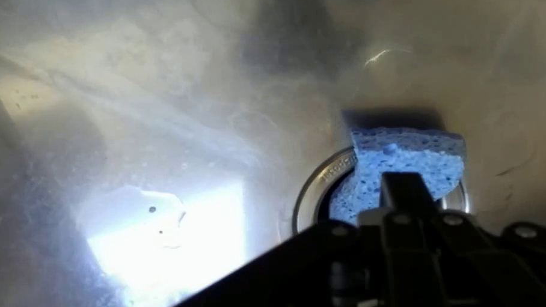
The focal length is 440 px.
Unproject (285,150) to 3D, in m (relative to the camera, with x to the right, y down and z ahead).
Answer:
(0.008, -0.002, 0.269)

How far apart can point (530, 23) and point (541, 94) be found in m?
0.045

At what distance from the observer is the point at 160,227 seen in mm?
286

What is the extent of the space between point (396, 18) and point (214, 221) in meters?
0.165

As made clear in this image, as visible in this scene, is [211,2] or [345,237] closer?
[345,237]

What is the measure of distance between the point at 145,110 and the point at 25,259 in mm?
127

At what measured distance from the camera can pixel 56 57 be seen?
0.247 metres

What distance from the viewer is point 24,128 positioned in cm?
26.2

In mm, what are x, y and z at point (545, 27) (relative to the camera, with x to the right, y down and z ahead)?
(157, -73, 240)

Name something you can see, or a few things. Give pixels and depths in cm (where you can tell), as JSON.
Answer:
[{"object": "round metal drain ring", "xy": [305, 209]}, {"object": "small blue sponge", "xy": [411, 158], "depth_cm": 24.5}]

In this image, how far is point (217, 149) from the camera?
10.53 inches

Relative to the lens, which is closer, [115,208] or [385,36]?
[385,36]

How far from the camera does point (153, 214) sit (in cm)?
28.3

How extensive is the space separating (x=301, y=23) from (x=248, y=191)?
10.7 centimetres

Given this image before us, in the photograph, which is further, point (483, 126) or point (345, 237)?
point (483, 126)

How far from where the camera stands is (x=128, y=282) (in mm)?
301

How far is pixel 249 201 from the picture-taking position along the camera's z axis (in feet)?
0.922

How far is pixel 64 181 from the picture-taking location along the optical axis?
27.4 cm
